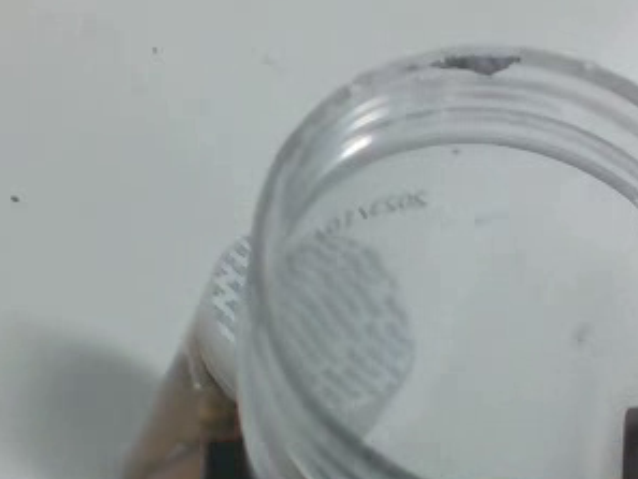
Input: How much farther away does the spot at <123, 22> sit than the spot at <520, 224>?
Output: 41.0 cm.
Input: Identify whichever of the spot at <16, 196> and the spot at <613, 254> lies farther from the camera.
Output: The spot at <16, 196>.
Input: Measure how far the spot at <16, 196> and the spot at <78, 361> are from each other.
Output: 8.0 cm.
Input: Compute the depth of the spot at <78, 361> in camera coordinates.
Output: 48.1 cm.
Input: How far from the camera would you say the spot at <7, 327> is?
Output: 47.9 cm.
Input: Where along the depth axis is the spot at <142, 351>, counting from the camera?
Output: 49.4 cm.
Input: what's the real distance the spot at <613, 254> to the spot at <520, 224>
Output: 1.4 cm.
Input: Determine the distance from the spot at <7, 327> to the spot at <142, 351>.
Output: 5.2 cm.
